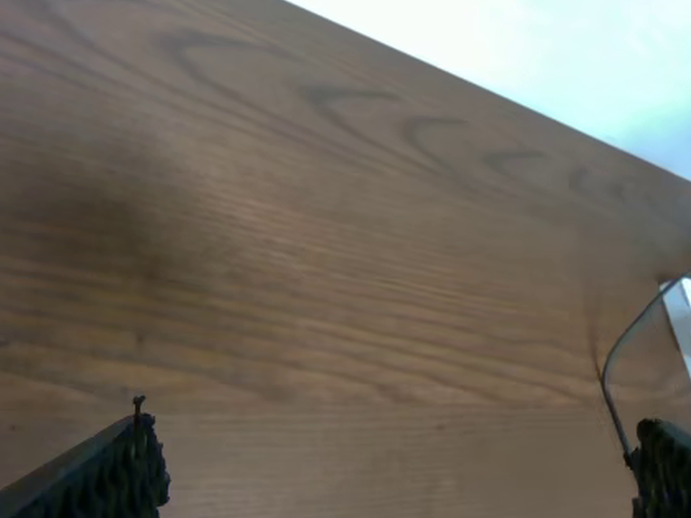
nearer the camera, point x=640, y=192 or point x=43, y=390 ... point x=43, y=390
real distance point x=284, y=101 to point x=258, y=251 ... 13.9cm
point-to-point distance point x=652, y=378–point x=640, y=192 ... 29.3cm
range to point x=492, y=515 ... 36.1cm
point x=43, y=390 to point x=233, y=152 dist ... 19.0cm
more distant of point x=258, y=251 / point x=652, y=378 ... point x=652, y=378
